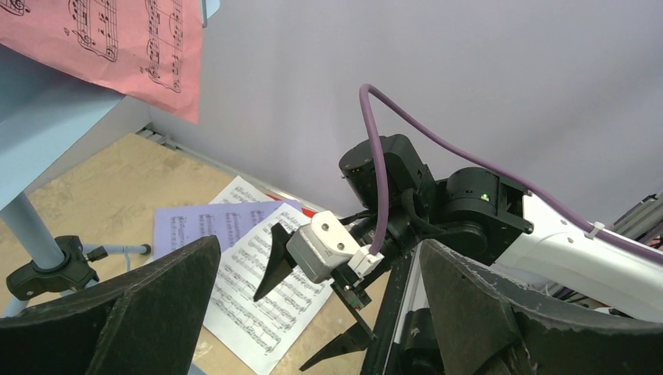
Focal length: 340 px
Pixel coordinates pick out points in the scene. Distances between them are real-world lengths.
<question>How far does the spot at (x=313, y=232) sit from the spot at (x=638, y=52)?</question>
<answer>about 19.4 in</answer>
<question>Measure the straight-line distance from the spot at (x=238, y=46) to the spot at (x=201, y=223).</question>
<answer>about 14.0 in</answer>
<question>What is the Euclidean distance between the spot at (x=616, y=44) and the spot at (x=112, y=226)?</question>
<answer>about 33.7 in</answer>
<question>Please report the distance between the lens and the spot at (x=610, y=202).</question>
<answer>about 22.5 in</answer>
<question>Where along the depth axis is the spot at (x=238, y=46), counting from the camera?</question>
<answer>about 25.4 in</answer>
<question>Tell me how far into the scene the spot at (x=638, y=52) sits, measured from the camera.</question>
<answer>about 17.1 in</answer>
